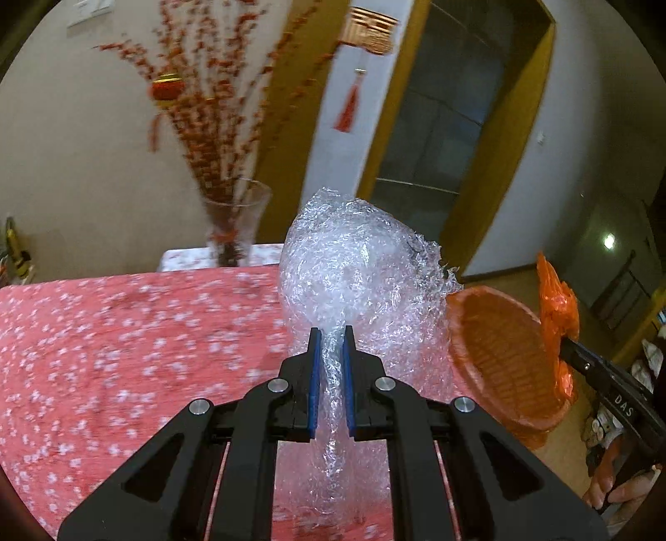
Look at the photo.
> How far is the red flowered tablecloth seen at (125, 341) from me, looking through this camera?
19.2 cm.
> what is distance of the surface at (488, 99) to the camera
109.7 cm.
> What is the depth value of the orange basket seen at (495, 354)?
45.0 cm.
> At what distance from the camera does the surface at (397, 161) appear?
121.6 cm.
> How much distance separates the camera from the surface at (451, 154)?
130.1 cm.
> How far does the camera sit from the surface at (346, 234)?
15.0 cm.
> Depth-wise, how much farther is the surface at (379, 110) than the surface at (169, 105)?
54.2 cm.
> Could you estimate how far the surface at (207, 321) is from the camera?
24.9 cm.
